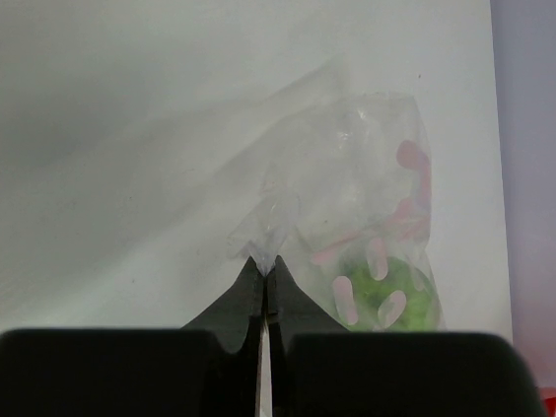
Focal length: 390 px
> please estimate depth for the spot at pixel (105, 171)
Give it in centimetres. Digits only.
18.2
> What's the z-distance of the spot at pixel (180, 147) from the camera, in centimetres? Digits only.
20.7
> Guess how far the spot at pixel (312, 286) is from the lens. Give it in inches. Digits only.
11.4
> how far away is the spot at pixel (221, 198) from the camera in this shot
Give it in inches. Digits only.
9.0
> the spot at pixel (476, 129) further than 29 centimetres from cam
yes
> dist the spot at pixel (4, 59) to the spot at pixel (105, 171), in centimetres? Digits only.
5.8
